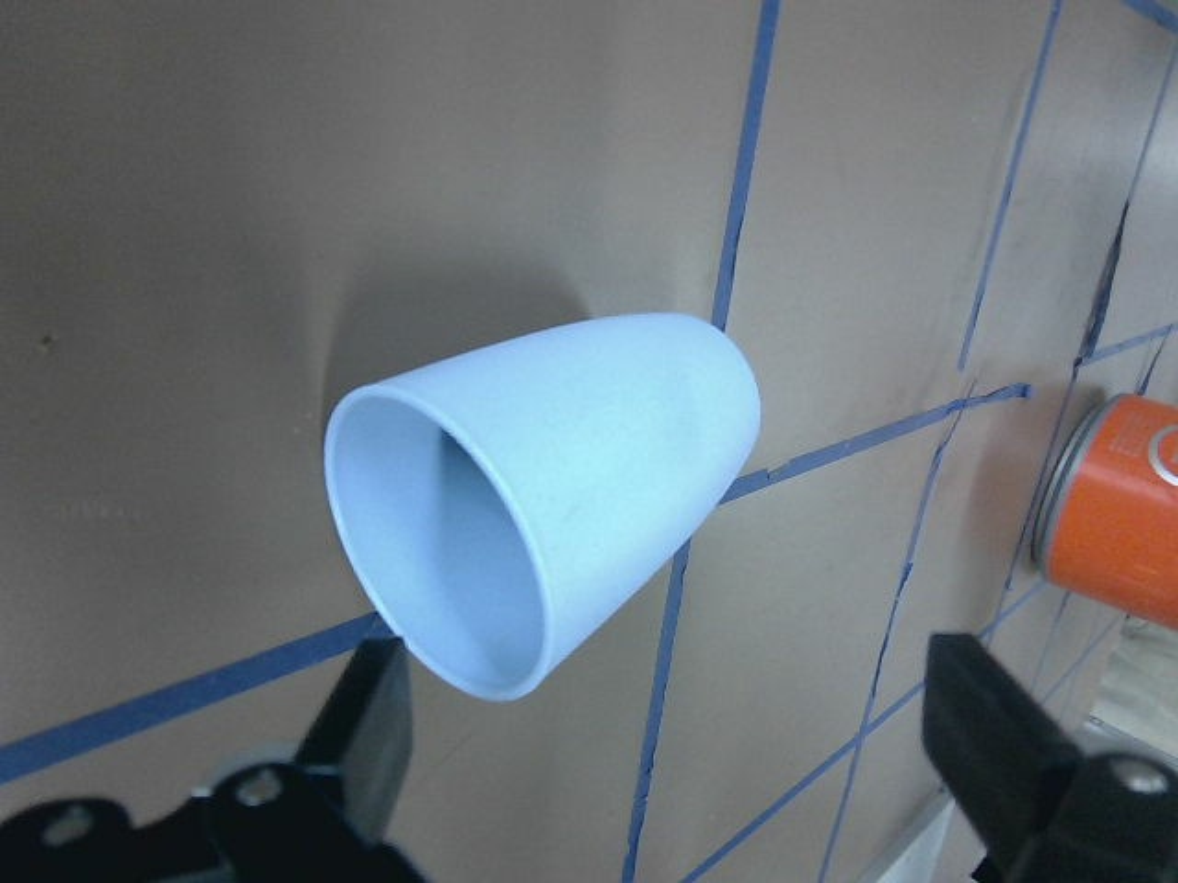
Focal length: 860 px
width (the cup at pixel [518, 479]) (metres) ... 0.068
est. length of the cup at pixel [518, 479] (metres) ... 0.110
measured depth of the cup at pixel [518, 479] (metres) ... 0.166
